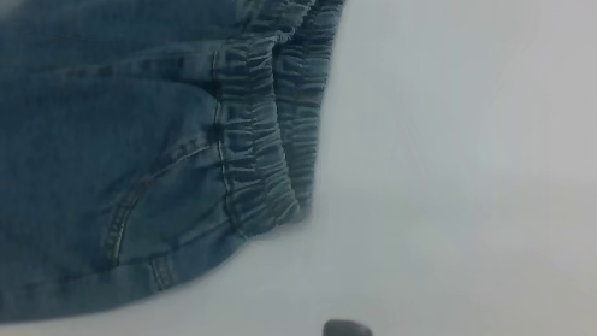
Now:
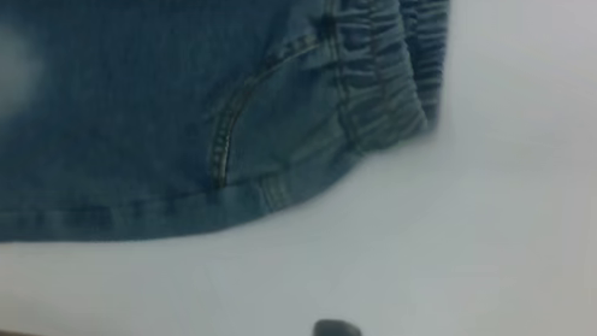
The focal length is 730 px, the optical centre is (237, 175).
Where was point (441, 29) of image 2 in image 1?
[312, 138]
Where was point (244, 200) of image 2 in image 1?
[135, 277]
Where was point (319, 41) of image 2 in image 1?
[208, 144]
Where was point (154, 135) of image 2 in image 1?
[53, 223]
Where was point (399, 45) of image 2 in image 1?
[276, 147]
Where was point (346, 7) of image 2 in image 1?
[232, 117]
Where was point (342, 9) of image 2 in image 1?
[229, 118]
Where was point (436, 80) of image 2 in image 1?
[308, 178]
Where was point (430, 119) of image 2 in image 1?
[303, 208]
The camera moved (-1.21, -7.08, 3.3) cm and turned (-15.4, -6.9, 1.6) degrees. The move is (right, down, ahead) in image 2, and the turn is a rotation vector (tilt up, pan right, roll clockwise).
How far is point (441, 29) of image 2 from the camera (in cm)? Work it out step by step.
In image 1: (312, 138)
Lens distortion: small
Without the rotation = (312, 138) rotated by (15.4, 6.9, -1.6) degrees = (405, -73)
Disparity in y = -73 - 29 = -102 px
Pixels from centre = -73 - 175 = -248 px
Depth = (focal length · move down - pixels from centre · move ahead) / disparity = (730 · (-7.08) - (-248) · 3.3) / (-102) = (-5168.4 - (-818.4)) / (-102) = -4350 / (-102) = 42.6 cm
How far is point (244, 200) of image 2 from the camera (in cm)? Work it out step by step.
In image 1: (135, 277)
Lens distortion: small
Without the rotation = (135, 277) rotated by (15.4, 6.9, -1.6) degrees = (224, 81)
Disparity in y = 81 - 200 = -119 px
Pixels from centre = 81 - 175 = -94 px
Depth = (focal length · move down - pixels from centre · move ahead) / disparity = (730 · (-7.08) - (-94) · 3.3) / (-119) = (-5168.4 - (-310.2)) / (-119) = -4858.2 / (-119) = 40.8 cm
